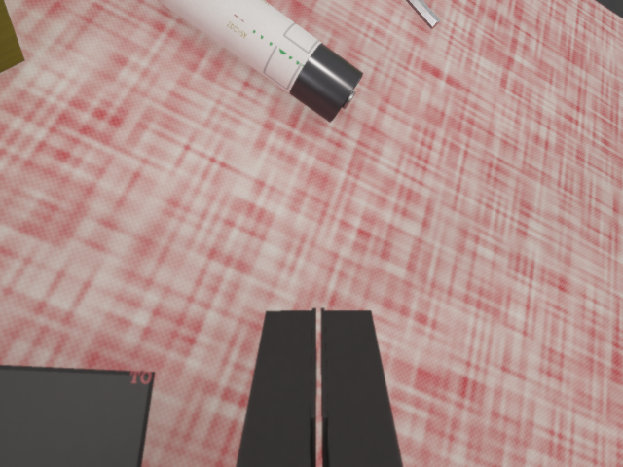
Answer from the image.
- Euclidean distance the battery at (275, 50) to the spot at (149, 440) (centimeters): 11
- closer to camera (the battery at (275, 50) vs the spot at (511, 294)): battery at (275, 50)
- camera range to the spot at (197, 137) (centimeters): 13
